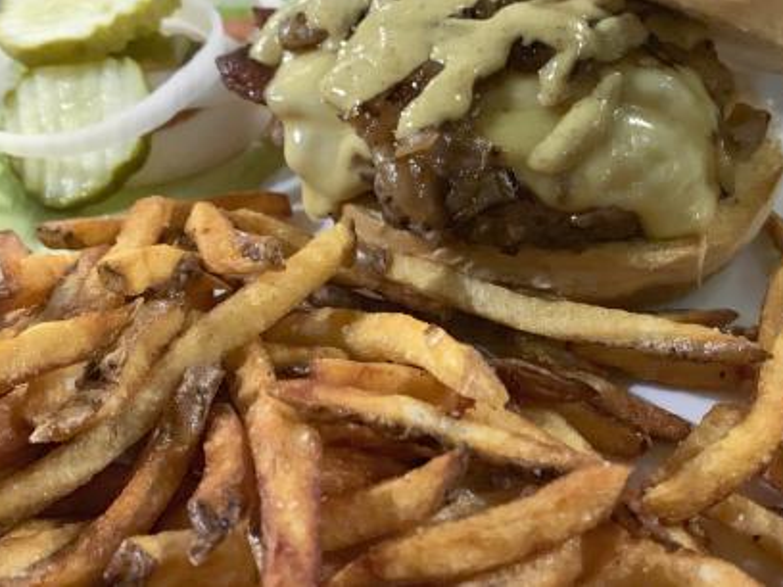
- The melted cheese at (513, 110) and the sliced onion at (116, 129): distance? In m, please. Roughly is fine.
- about 0.11 m
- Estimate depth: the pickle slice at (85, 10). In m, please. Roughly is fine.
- about 0.45 m
